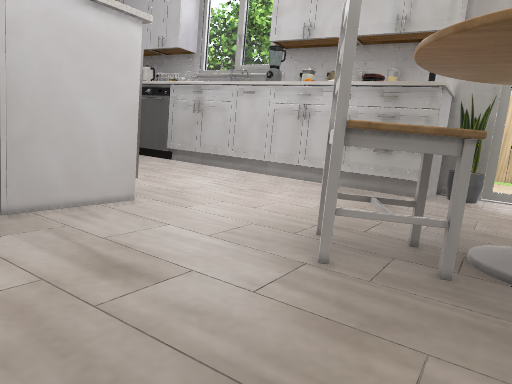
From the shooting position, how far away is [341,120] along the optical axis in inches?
44.75

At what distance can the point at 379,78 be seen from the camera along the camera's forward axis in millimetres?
3263

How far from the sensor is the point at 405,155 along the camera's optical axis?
3031mm

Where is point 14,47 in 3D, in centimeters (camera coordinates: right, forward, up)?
(-88.2, 137.2, 52.8)

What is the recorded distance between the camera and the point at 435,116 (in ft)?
9.46

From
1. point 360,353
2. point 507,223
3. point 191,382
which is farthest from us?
point 507,223

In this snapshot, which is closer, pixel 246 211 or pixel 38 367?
pixel 38 367

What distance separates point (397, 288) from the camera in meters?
1.05

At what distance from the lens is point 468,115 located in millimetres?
3016

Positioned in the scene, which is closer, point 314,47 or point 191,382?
point 191,382

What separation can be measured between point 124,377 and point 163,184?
6.737 ft

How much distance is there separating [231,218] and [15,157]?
89.5 cm

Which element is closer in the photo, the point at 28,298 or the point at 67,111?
the point at 28,298

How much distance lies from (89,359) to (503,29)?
1217 millimetres

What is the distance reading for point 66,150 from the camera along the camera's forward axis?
62.87 inches

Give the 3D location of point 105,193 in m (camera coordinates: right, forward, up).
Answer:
(-0.718, 1.791, -0.007)

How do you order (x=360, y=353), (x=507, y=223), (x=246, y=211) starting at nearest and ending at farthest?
(x=360, y=353) < (x=246, y=211) < (x=507, y=223)

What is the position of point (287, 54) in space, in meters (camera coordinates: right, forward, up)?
(0.352, 4.199, 1.538)

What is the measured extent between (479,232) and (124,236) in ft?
5.66

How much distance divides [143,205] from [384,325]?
132.5 cm

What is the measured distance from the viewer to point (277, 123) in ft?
11.97

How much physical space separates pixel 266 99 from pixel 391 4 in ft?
4.47

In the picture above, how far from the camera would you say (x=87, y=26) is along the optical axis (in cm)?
158.8
